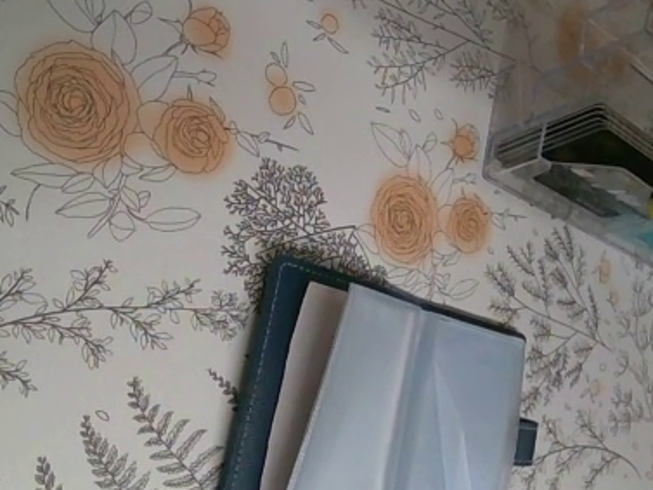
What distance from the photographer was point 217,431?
240 millimetres

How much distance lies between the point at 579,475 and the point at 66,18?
1.119 ft

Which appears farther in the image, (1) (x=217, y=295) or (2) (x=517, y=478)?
(2) (x=517, y=478)

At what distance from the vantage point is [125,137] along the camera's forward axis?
225 millimetres

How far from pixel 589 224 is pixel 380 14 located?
0.565 ft

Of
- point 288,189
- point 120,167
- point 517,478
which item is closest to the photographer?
point 120,167

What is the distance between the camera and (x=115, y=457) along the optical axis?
0.217 m

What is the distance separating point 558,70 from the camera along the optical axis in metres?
0.375

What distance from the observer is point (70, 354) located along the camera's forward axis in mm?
210

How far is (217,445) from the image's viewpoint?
24.0cm

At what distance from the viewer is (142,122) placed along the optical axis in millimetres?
229

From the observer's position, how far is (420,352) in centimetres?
29.0

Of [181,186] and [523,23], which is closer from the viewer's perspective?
[181,186]

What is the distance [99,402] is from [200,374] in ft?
0.121

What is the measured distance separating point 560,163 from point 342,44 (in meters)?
0.118

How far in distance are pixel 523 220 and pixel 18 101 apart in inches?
9.80

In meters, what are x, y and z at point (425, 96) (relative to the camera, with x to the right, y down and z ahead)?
(0.045, -0.068, 0.313)

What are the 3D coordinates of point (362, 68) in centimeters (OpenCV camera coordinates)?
(1.5, -7.5, 29.1)

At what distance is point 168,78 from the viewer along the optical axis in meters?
0.236

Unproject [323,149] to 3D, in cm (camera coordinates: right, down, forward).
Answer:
(-0.2, -3.8, 27.6)

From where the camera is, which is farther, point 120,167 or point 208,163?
point 208,163

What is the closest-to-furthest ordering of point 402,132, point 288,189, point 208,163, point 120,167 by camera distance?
point 120,167 < point 208,163 < point 288,189 < point 402,132

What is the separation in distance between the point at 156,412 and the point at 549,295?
0.744 feet
